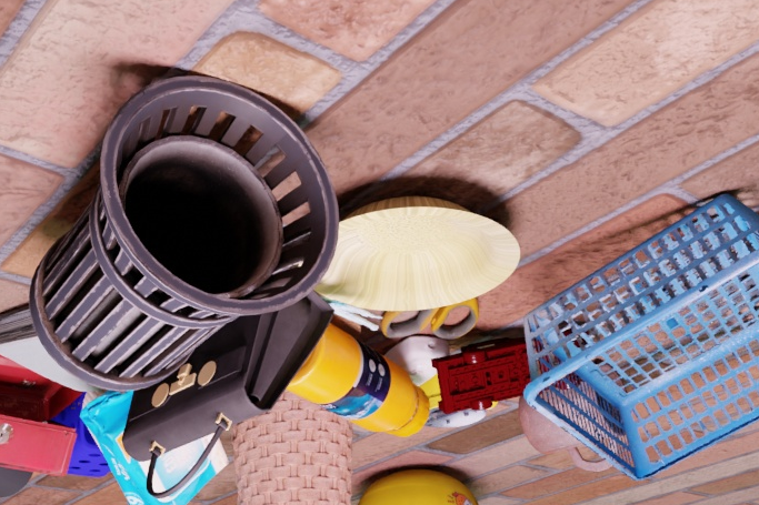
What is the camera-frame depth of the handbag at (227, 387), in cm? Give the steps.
Opposite edges: (129, 454), (329, 306)
Physical size across the view ~ 20.8 cm
Size in the image = sqrt((329 - 129)**2 + (454 - 306)**2) = 249 px
Focal length ~ 1020 px
Distance from the camera = focal length * physical size / size in the image = 1020 * 20.8 / 249 = 85.2 cm
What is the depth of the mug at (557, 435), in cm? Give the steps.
Opposite edges: (519, 402), (606, 468)
Physical size across the view ~ 13.0 cm
Size in the image = sqrt((606 - 519)**2 + (468 - 402)**2) = 109 px
Distance from the camera = focal length * physical size / size in the image = 1020 * 13.0 / 109 = 121.7 cm
